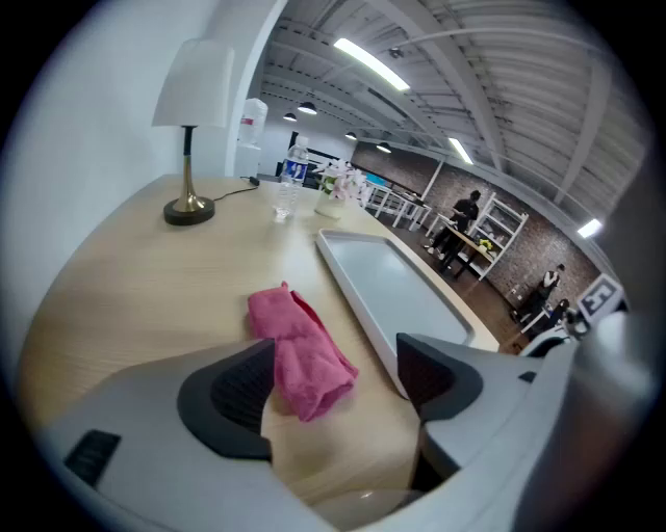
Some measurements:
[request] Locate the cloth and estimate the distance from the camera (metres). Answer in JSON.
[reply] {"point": [303, 354], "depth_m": 0.14}
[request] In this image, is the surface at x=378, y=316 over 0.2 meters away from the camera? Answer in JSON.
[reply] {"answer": true}
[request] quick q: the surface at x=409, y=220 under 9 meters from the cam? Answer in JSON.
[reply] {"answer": true}
